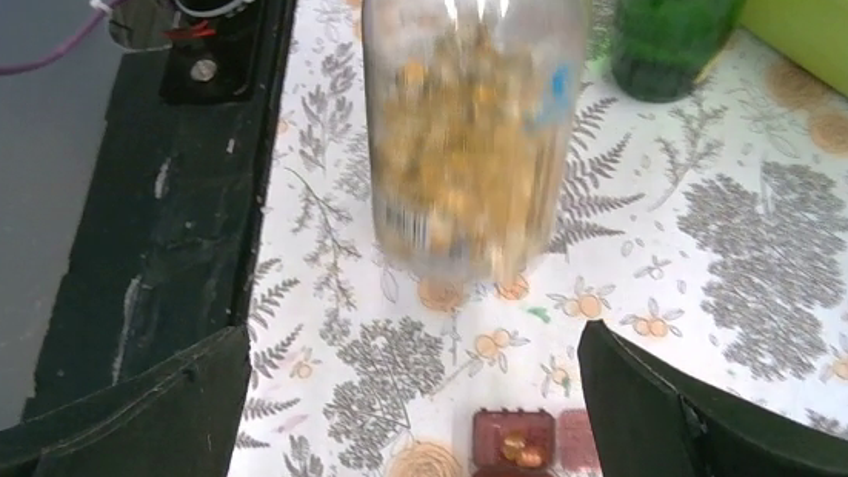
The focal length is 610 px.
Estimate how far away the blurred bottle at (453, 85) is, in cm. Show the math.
Real span ~ 4.6 cm
Opposite edges: (365, 85), (577, 85)
Span in the image = 577 - 365 = 212 px
Depth = focal length * real span / span in the image = 610 * 4.6 / 212 = 13.2 cm
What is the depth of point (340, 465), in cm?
31.4
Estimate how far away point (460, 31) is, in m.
0.12
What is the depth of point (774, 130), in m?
0.36
